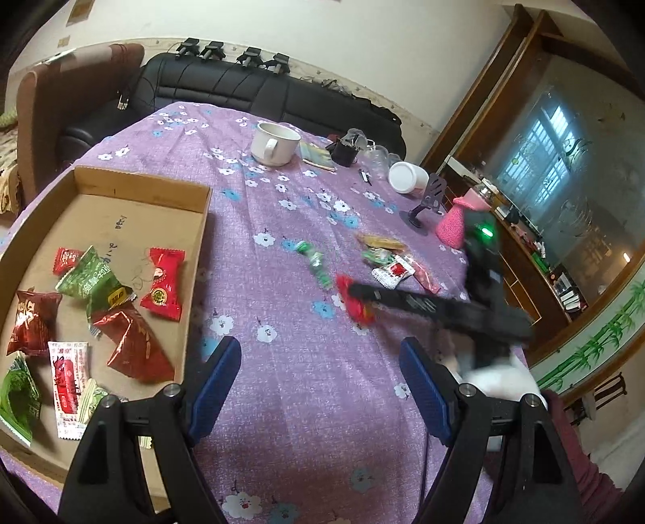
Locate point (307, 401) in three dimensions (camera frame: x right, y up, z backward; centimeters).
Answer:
(-0.9, -10.1, -17.8)

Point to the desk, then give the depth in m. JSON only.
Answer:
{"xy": [306, 387], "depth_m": 0.186}

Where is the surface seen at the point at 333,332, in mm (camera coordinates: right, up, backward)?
(14, -57, -235)

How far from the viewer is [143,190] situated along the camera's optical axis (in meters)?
0.221

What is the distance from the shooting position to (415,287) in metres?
0.347

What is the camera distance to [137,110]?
2.878 ft

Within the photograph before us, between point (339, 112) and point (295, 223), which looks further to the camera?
point (339, 112)

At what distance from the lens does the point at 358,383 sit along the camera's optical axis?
8.09 inches

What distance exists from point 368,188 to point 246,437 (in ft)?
1.741

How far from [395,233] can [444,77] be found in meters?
1.697

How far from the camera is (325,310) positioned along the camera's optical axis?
24.9 centimetres

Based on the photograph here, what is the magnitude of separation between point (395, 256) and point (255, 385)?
272 mm

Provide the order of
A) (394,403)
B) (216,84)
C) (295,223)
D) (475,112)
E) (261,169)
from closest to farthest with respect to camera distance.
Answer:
1. (394,403)
2. (295,223)
3. (261,169)
4. (216,84)
5. (475,112)

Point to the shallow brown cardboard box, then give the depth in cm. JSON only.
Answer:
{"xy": [121, 190], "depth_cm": 21.2}

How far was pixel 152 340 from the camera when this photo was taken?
5.22 inches

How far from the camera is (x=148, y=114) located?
3.018 feet

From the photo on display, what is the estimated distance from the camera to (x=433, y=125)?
1475 mm

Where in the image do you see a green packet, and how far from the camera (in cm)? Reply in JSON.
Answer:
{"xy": [315, 264], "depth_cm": 29.0}

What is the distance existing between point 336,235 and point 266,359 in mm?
212

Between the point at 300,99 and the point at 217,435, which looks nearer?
the point at 217,435
